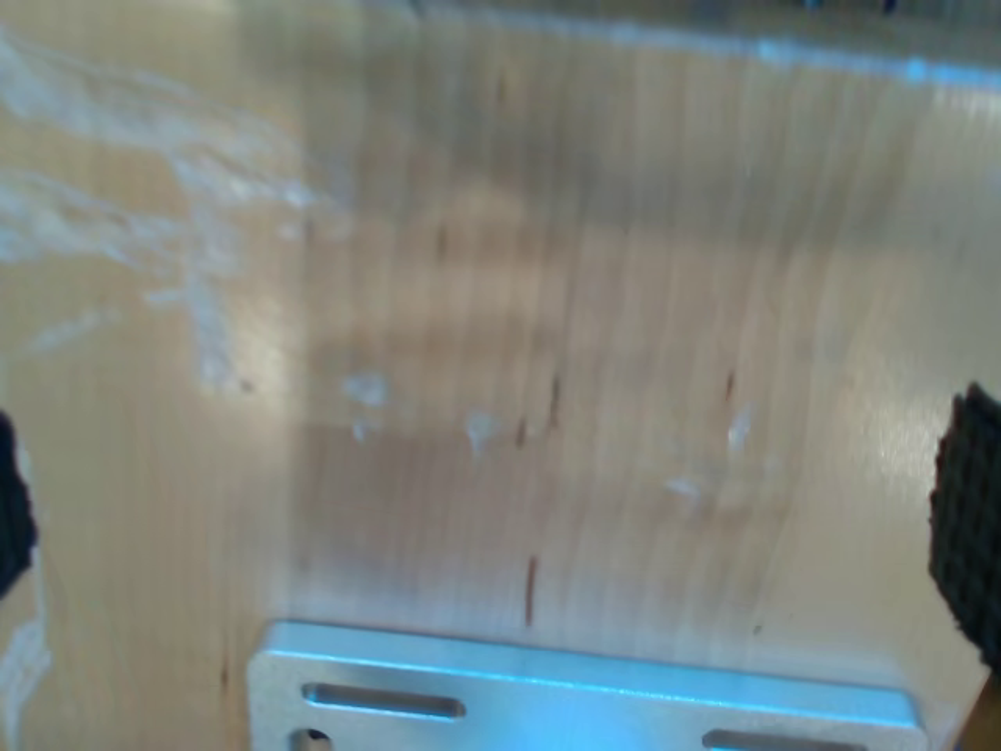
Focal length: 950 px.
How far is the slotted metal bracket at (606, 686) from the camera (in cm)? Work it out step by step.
Physical span: about 12.4 cm
Edges: (249, 686), (876, 686)
Span in the image = 876 - 249 = 627 px
Depth = focal length * physical span / span in the image = 950 * 12.4 / 627 = 18.8 cm
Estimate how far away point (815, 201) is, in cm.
14.2
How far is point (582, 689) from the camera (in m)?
0.19
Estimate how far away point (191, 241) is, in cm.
15.3
